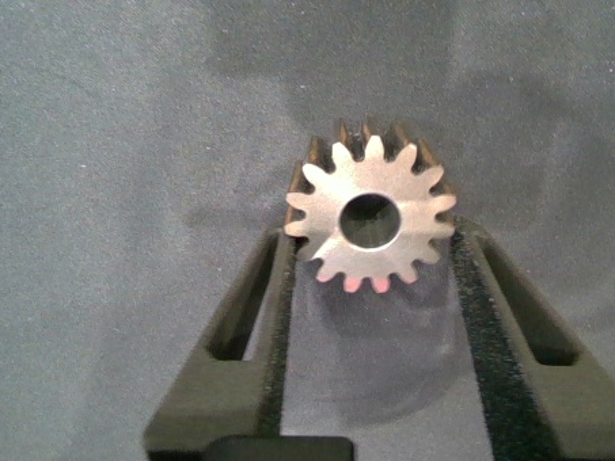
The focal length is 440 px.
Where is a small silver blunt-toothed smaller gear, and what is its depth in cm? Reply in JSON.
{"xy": [371, 218], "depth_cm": 12.6}
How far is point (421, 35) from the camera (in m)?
0.113
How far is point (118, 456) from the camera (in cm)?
18.9
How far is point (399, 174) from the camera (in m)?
0.107
